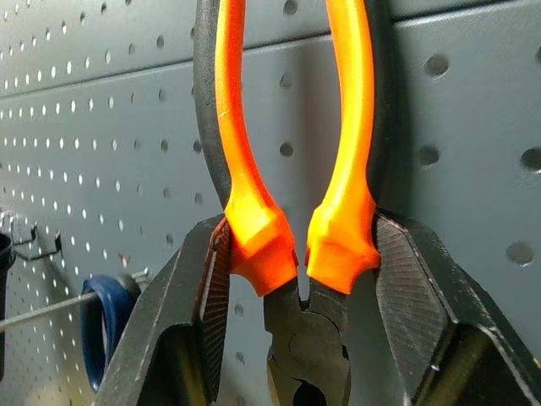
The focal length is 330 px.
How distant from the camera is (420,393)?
0.067 meters

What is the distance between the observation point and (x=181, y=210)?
16.0 cm

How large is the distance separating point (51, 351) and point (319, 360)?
309 millimetres

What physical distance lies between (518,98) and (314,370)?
8.7cm

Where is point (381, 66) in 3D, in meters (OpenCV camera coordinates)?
(0.030, -0.035, 0.087)

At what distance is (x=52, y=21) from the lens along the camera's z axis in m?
0.213

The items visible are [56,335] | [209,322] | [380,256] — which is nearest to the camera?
[209,322]

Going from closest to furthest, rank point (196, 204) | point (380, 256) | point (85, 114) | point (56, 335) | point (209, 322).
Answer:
point (209, 322)
point (380, 256)
point (196, 204)
point (85, 114)
point (56, 335)

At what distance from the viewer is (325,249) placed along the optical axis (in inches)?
3.28

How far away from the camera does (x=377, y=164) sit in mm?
87

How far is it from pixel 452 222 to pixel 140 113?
14.8cm

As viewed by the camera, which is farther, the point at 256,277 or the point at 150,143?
the point at 150,143

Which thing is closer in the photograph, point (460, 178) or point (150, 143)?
point (460, 178)

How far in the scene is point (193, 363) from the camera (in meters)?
0.064

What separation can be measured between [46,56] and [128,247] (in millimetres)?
144

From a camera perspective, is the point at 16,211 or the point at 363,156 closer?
the point at 363,156

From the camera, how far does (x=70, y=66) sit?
207mm

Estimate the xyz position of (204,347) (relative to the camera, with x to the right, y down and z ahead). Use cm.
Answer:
(-1.2, 2.8, 6.4)

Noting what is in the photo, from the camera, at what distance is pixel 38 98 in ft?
0.779

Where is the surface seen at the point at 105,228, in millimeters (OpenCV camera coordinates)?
(-99, 17, 205)

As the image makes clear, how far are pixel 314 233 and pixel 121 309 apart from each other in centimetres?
11.5

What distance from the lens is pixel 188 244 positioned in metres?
0.076

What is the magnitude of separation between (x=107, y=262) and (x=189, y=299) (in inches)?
6.64
